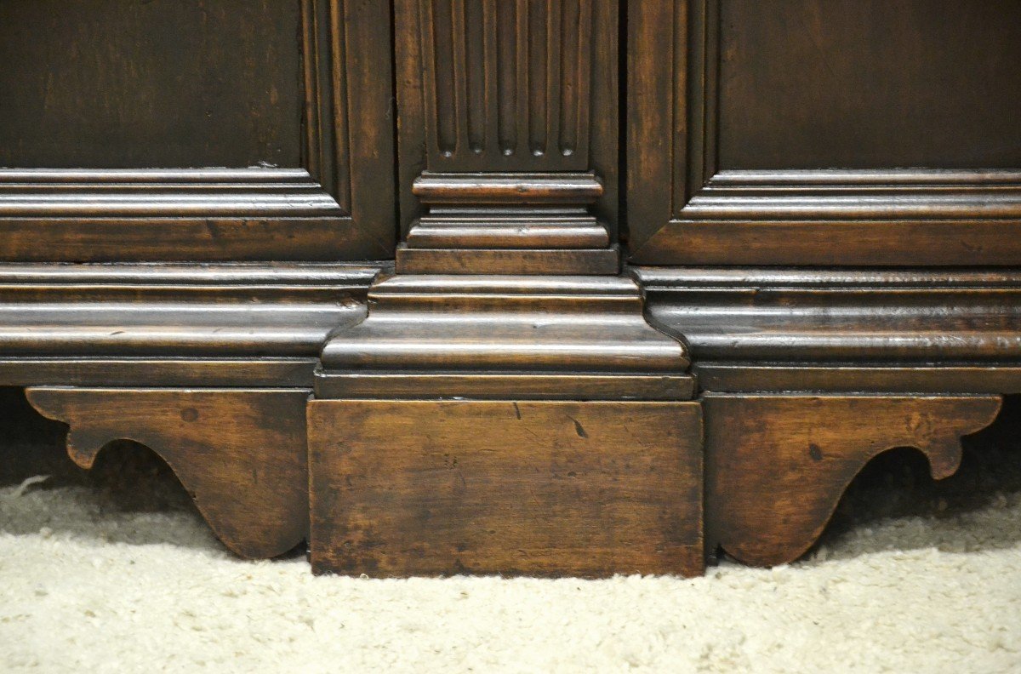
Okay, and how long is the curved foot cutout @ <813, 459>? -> 0.155 m
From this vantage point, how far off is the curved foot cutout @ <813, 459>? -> 0.695 m
